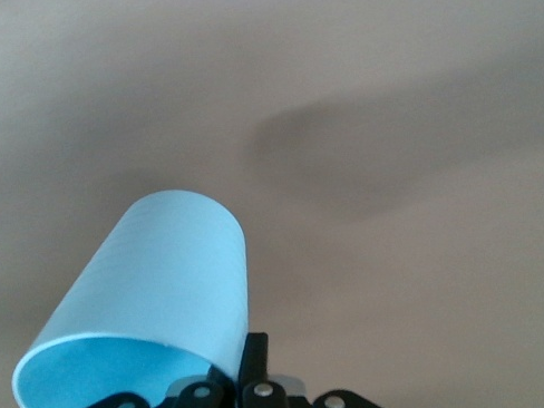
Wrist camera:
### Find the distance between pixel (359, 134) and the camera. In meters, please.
Pixel (359, 134) sits about 0.264 m away.

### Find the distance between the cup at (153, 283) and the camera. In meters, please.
The cup at (153, 283) sits about 0.137 m away.

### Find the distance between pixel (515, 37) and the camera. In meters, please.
Pixel (515, 37) sits about 0.233 m away.

